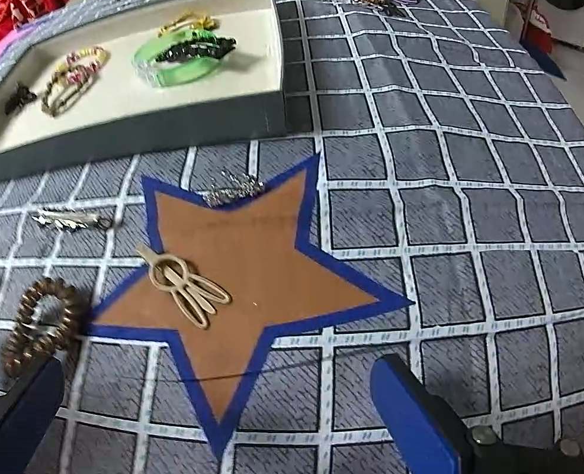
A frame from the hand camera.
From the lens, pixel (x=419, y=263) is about 7 in away.
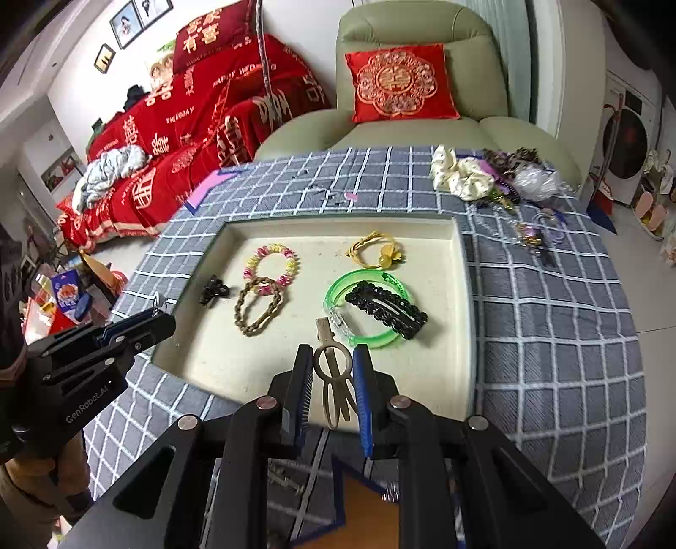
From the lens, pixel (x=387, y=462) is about 6 in away.
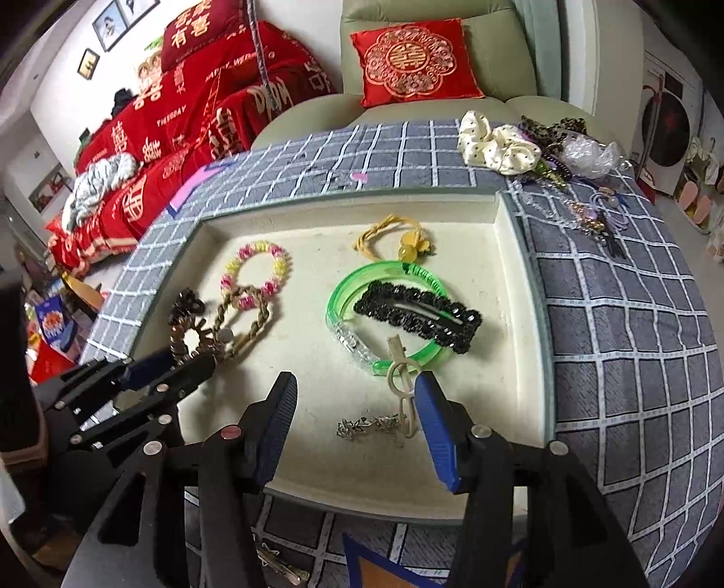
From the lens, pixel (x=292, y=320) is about 8 in away.
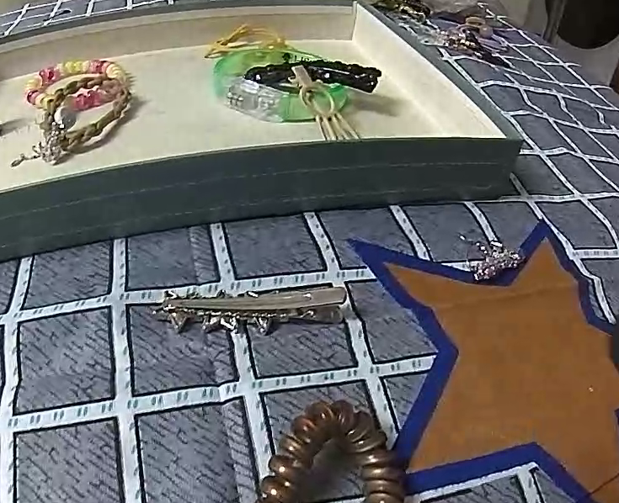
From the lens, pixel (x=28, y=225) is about 7 in away.
